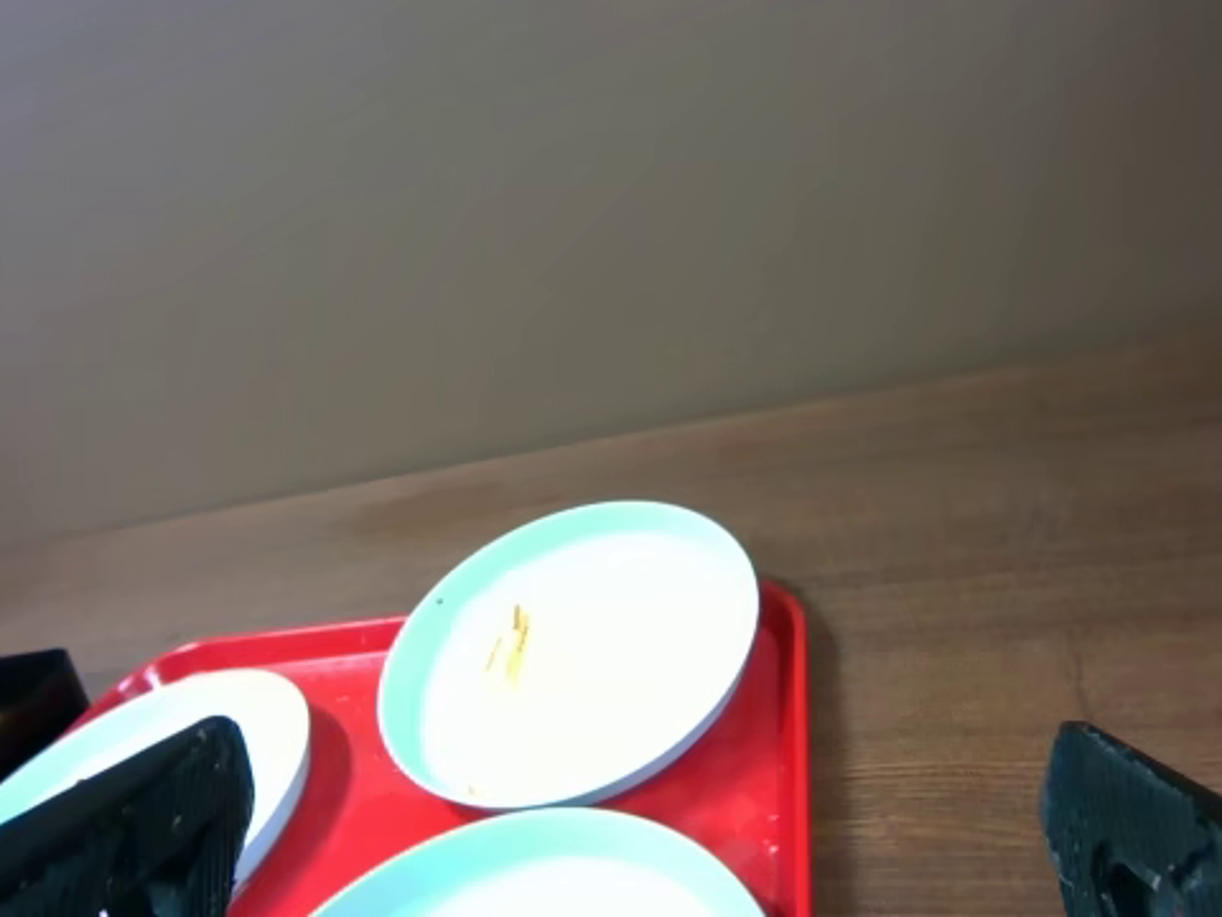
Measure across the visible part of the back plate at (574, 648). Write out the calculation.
Actual size ≈ 17.9 cm
Opposite edges: (389, 750), (751, 569)
Apparent size = sqrt((751 - 389)^2 + (750 - 569)^2) = 405 px
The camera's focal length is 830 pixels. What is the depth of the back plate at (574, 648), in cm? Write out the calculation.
Distance from the camera = focal length * actual size / apparent size = 830 * 17.9 / 405 = 36.7 cm
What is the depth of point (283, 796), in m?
0.354
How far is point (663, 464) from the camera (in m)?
0.575
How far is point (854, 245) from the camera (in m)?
0.567
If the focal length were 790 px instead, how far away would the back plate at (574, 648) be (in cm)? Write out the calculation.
Distance from the camera = focal length * actual size / apparent size = 790 * 17.9 / 405 = 34.9 cm
